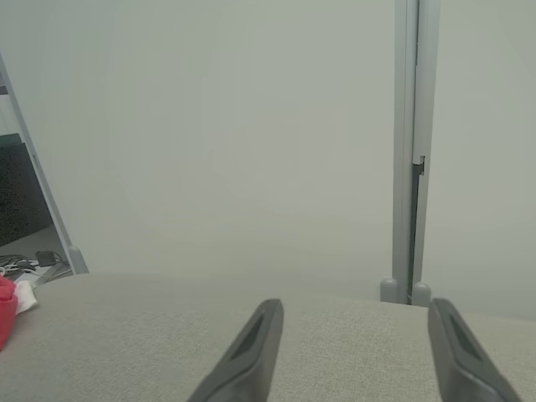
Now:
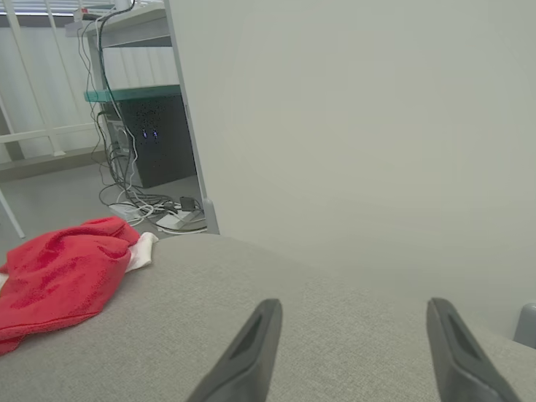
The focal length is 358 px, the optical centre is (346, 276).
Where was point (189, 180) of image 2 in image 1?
[42, 233]
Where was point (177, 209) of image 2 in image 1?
[34, 265]
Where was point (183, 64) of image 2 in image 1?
[25, 115]
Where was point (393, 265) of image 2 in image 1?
[274, 273]
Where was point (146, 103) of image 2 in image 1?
out of view
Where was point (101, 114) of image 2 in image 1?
out of view
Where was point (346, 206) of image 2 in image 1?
[221, 228]
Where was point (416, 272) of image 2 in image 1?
[294, 274]
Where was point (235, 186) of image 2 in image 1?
[104, 228]
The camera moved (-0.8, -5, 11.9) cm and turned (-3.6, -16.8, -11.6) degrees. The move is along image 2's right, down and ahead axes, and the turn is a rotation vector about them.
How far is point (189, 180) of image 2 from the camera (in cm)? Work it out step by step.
Same point in image 1: (42, 233)
Lens distortion: too large to triangulate
Depth ≈ 227.1 cm
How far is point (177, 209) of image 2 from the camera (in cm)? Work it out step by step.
Same point in image 1: (34, 265)
Lens distortion: too large to triangulate
Depth ≈ 171.0 cm
